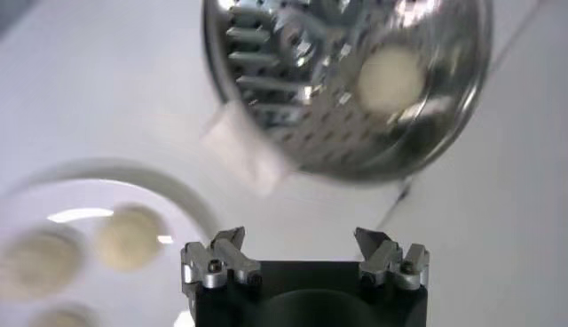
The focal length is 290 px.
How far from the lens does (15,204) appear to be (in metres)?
0.359

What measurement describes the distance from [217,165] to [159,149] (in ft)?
0.273

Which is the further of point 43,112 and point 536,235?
point 536,235

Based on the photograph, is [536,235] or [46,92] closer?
[46,92]

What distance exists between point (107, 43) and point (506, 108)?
634 mm

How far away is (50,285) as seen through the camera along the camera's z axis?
36.9cm

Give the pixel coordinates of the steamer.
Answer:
(293, 81)

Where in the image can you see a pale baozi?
(387, 77)

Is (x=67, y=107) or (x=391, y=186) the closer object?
(x=67, y=107)

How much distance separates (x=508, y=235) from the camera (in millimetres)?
498

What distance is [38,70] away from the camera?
14.15 inches

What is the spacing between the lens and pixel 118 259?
39.1 centimetres

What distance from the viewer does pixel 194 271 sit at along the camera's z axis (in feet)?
0.511

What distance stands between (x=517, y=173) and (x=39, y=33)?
746mm

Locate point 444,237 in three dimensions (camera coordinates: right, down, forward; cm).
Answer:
(25.9, 12.0, 47.7)

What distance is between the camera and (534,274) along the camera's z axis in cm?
51.6

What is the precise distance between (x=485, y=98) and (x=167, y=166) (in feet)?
1.812

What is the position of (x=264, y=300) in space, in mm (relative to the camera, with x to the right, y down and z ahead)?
(-11, 63, 135)

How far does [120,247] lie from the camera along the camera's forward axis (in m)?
0.389
